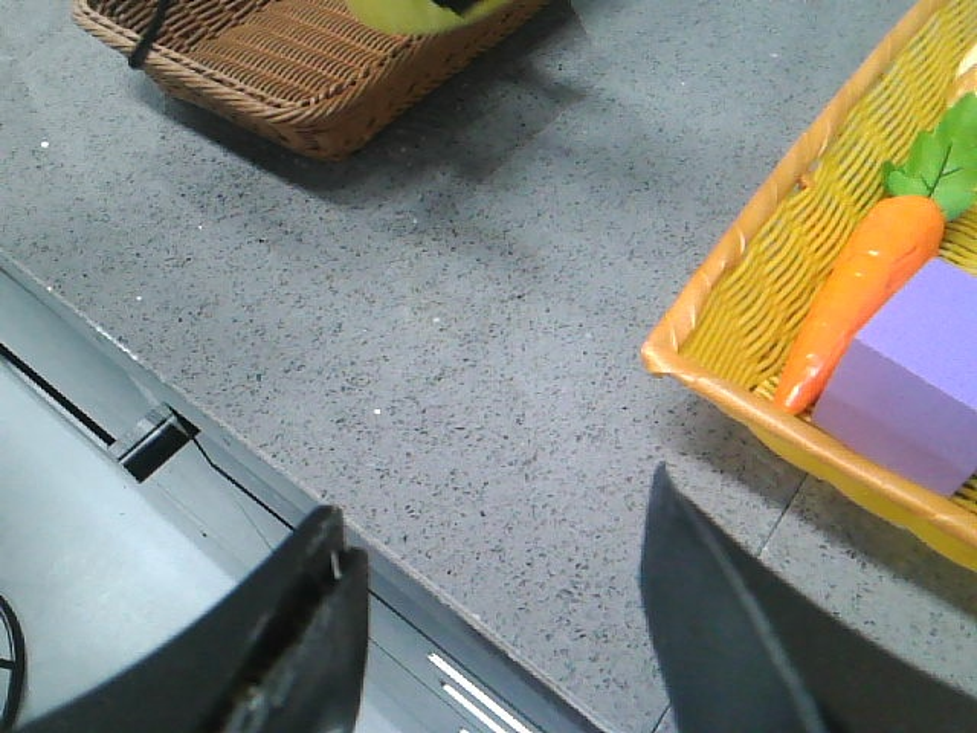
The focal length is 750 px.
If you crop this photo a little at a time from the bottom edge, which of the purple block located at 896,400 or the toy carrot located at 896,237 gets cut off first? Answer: the purple block
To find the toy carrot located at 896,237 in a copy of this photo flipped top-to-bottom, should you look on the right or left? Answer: right
